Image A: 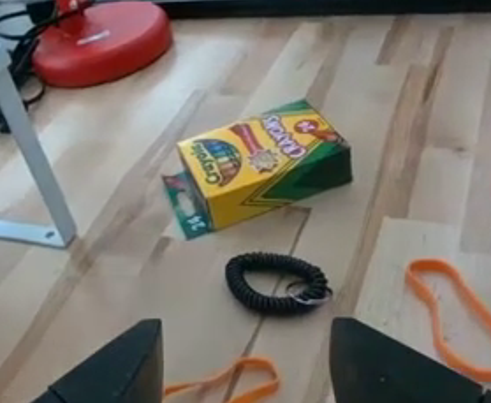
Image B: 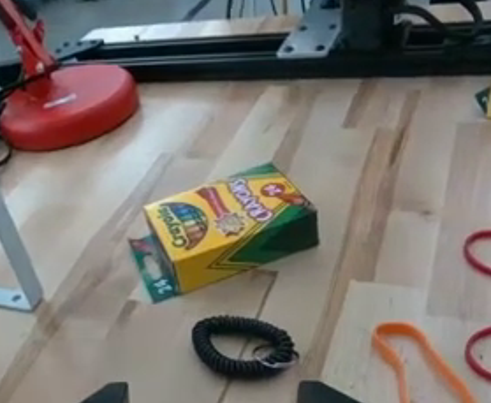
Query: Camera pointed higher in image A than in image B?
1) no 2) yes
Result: 1
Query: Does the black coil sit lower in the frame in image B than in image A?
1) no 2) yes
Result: 2
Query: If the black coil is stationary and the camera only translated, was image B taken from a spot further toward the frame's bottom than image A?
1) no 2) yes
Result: 1
